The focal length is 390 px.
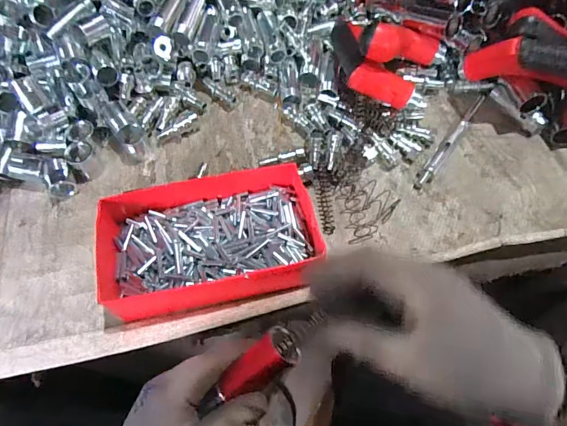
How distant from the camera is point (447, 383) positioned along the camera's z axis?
0.710 ft

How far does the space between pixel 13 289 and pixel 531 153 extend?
560 mm

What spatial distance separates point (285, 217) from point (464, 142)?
0.244 meters

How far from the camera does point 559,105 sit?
457 mm

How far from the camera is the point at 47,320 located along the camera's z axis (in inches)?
14.00

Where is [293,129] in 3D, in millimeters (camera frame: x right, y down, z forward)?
(12, -101, 467)

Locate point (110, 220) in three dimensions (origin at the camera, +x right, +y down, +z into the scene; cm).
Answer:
(-16.0, 0.7, 35.6)

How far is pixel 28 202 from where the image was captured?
41.5 centimetres

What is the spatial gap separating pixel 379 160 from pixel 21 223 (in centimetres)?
38.9

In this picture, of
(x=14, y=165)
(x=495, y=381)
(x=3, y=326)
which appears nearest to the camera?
(x=495, y=381)

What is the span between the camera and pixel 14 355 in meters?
0.332

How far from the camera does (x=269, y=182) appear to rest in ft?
1.301

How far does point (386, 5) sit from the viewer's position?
0.517m

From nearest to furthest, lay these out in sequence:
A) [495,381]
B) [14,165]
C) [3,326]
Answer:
[495,381] < [3,326] < [14,165]

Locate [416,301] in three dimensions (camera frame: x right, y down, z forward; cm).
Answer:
(7.8, 5.2, 23.0)

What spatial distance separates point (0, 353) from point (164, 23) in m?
0.380

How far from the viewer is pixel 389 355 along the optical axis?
9.15 inches

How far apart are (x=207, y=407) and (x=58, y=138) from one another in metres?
0.330

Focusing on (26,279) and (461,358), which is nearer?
(461,358)

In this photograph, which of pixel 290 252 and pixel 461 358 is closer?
pixel 461 358

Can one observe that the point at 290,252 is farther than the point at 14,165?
No

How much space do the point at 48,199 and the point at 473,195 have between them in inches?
17.85

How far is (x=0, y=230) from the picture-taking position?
15.46 inches
